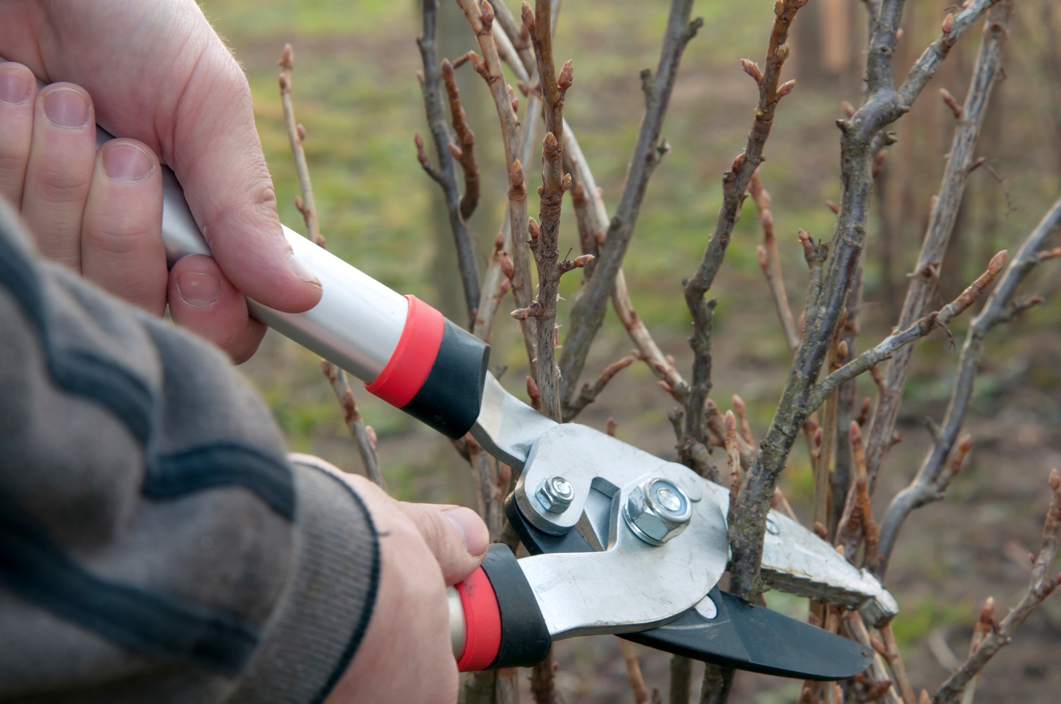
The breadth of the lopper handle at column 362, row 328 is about 3cm.
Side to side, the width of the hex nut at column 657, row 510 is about 2cm.
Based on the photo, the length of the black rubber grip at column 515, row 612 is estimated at 3cm.
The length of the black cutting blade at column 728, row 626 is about 12cm.
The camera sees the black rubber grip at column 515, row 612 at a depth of 36cm.
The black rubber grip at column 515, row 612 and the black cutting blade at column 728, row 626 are 7cm apart.
